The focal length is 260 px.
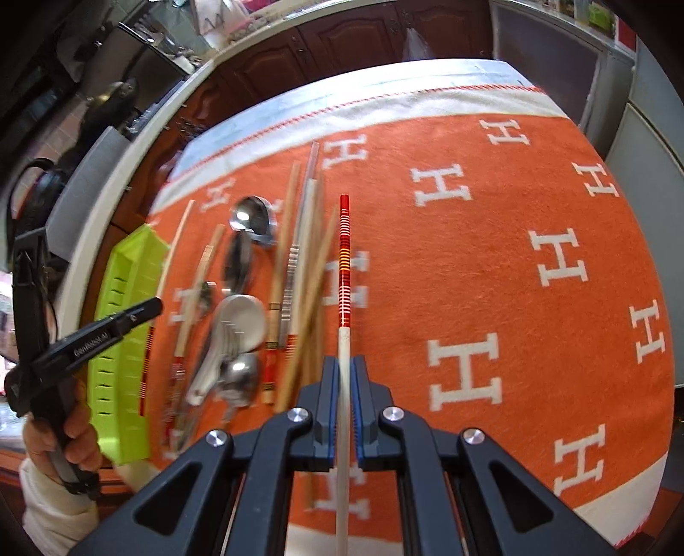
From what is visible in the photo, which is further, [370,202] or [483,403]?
[370,202]

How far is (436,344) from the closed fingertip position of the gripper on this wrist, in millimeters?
64

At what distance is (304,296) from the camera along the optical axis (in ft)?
0.648

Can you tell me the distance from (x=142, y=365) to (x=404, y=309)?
0.291m

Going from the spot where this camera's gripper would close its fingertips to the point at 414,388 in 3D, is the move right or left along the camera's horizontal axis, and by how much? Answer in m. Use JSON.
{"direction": "right", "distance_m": 0.043}

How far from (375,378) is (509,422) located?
9.4 centimetres

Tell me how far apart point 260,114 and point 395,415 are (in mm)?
484

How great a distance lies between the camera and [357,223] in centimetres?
20.7

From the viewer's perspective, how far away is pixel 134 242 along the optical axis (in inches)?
11.30

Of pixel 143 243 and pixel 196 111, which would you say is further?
pixel 196 111

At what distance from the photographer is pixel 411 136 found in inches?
8.88

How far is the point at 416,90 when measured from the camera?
0.844 feet

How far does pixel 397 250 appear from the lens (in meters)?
0.188

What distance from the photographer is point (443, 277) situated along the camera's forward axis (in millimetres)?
169

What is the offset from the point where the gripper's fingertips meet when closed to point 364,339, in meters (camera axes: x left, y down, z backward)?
(-0.014, -0.006, -0.044)

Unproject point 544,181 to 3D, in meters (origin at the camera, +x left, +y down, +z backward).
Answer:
(-0.179, -0.100, -0.164)

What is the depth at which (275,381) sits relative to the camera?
0.181m

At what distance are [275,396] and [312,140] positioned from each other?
0.273m

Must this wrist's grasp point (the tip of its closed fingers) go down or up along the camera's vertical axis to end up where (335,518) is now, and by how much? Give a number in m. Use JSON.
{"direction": "down", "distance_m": 0.118}

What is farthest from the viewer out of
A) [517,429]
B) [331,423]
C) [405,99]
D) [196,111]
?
[196,111]

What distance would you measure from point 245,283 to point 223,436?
16.6 centimetres

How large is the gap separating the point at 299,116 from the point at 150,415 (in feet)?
1.434

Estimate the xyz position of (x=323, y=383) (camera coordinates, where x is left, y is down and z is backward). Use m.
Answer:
(0.007, 0.035, -0.097)

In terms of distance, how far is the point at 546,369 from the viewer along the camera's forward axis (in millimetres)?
125

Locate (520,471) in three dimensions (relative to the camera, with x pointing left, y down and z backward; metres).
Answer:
(-0.049, 0.049, -0.047)

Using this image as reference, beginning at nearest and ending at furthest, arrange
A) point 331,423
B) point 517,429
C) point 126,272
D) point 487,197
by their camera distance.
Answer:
point 331,423
point 517,429
point 487,197
point 126,272

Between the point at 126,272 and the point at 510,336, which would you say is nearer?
the point at 510,336
